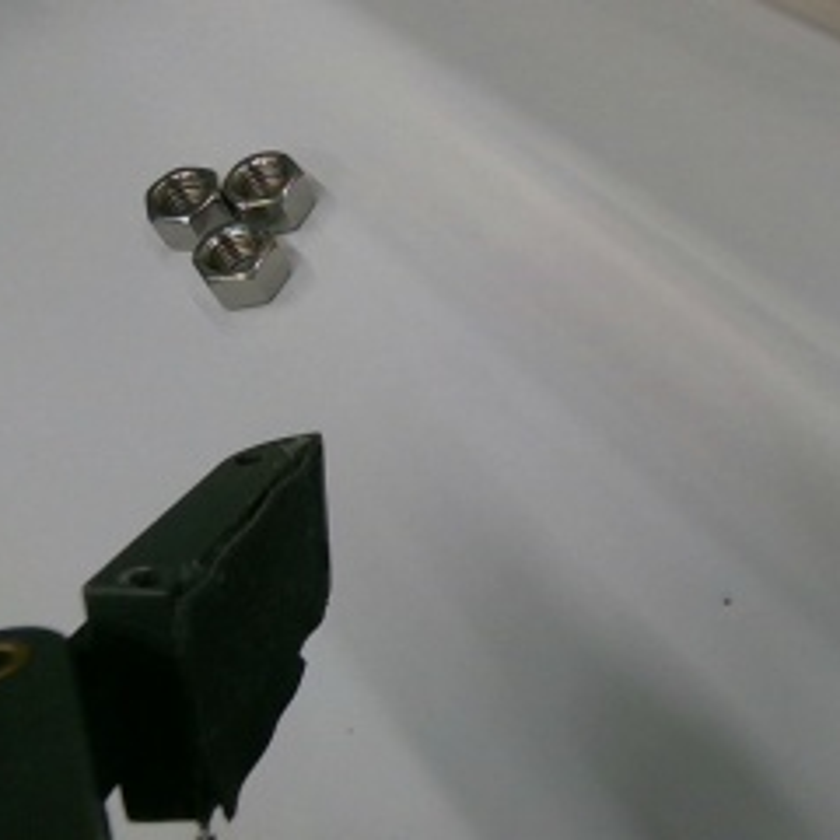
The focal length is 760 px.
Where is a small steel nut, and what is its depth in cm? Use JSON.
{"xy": [243, 264], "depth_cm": 20.7}
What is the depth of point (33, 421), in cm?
19.3
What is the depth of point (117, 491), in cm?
18.0
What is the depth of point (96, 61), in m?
0.268
